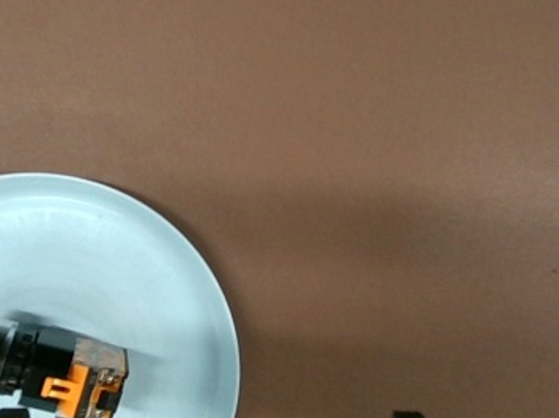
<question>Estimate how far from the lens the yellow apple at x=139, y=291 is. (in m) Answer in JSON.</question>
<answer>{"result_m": null}</answer>
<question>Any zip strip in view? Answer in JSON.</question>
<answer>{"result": false}</answer>
<question>Give the pixel coordinates of the orange switch. Answer in JSON.</question>
<answer>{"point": [51, 385]}</answer>
